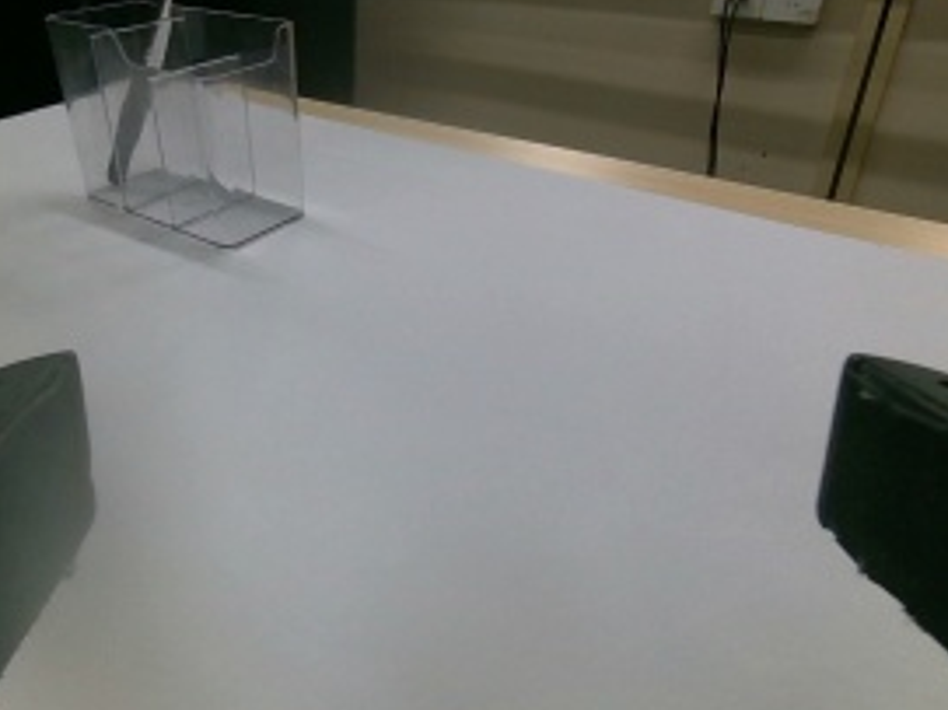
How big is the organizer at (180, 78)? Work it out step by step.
Physical size ≈ 12.2 cm
Opposite edges: (168, 11), (185, 230)
Apparent size = √((185 - 168)² + (230 - 11)²) = 220 px
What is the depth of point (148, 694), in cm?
18.0
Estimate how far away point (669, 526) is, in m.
0.221
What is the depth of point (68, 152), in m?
0.521
